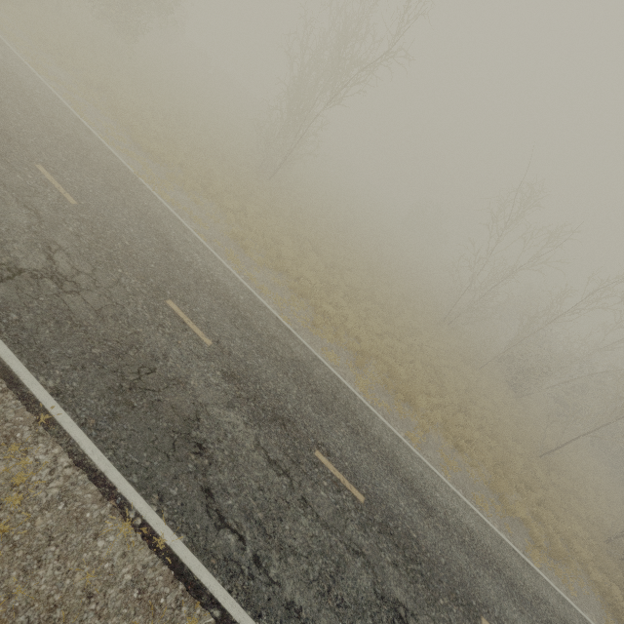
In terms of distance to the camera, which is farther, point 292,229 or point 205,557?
point 292,229

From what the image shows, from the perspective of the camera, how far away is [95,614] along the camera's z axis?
172 inches

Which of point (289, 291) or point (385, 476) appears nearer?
point (385, 476)

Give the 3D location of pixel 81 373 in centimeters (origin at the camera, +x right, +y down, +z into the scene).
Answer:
(-459, 123, 621)

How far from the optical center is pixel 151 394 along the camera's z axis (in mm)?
6754

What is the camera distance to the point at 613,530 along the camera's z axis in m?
18.1

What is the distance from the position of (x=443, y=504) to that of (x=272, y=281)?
1035 centimetres

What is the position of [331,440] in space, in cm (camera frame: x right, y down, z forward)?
(58, 370, 901)

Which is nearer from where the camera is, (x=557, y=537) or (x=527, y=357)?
(x=557, y=537)

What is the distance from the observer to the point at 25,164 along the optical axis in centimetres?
909

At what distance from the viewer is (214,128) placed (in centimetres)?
2417

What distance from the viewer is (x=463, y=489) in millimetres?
11781

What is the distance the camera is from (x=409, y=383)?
15.1 m

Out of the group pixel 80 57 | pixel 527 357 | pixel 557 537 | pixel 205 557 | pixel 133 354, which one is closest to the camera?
pixel 205 557

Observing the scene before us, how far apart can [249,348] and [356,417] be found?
4.29m

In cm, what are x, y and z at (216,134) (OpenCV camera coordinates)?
(-699, -1309, 2295)

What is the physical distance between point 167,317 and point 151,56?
3053cm

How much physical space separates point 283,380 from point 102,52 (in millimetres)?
25450

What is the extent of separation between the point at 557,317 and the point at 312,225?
673 inches

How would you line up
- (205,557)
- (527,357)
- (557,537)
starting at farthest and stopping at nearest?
(527,357), (557,537), (205,557)

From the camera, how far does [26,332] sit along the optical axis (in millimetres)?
6129

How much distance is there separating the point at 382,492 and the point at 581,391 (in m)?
27.6
